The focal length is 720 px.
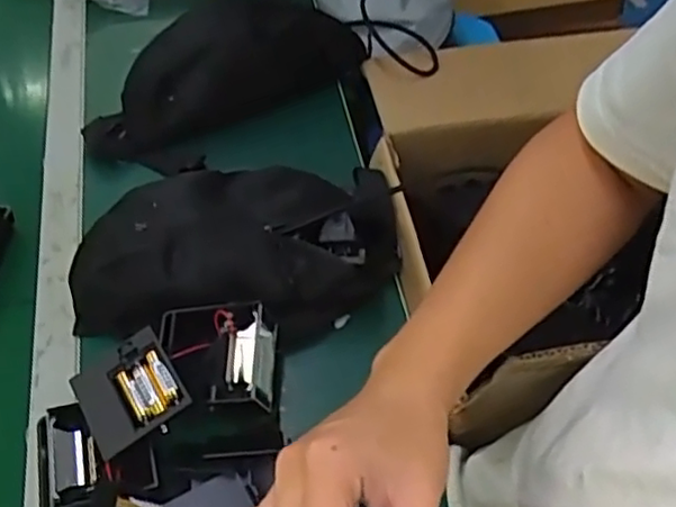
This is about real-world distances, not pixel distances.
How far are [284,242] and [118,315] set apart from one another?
16.5 centimetres

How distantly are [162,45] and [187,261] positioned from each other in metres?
0.294

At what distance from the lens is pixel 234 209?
62.7 centimetres

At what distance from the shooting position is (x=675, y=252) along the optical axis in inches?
13.09

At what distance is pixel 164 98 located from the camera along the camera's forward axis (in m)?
0.773

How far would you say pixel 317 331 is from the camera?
63.5cm

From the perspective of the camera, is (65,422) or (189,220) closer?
(65,422)

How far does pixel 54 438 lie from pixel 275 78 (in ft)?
1.498

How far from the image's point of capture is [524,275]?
1.314ft

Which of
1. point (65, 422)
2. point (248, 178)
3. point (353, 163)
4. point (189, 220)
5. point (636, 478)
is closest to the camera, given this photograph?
point (636, 478)

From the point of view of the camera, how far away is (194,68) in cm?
77.0

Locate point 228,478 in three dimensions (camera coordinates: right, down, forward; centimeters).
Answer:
(-8.6, 17.4, 54.5)

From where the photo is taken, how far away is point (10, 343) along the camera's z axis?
0.681m

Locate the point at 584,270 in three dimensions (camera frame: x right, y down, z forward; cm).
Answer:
(13.8, 1.0, 42.3)

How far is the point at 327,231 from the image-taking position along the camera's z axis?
24.14 inches

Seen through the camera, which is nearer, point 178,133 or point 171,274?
point 171,274

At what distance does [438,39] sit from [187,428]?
0.759 metres

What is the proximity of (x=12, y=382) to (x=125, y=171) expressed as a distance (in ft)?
0.814

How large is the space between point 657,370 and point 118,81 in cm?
74.6

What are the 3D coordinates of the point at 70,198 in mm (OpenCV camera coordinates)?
(-284, -58, 743)

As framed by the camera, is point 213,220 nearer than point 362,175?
Yes

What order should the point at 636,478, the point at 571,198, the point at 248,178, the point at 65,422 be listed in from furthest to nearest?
the point at 248,178 → the point at 65,422 → the point at 571,198 → the point at 636,478

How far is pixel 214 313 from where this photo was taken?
1.942 feet
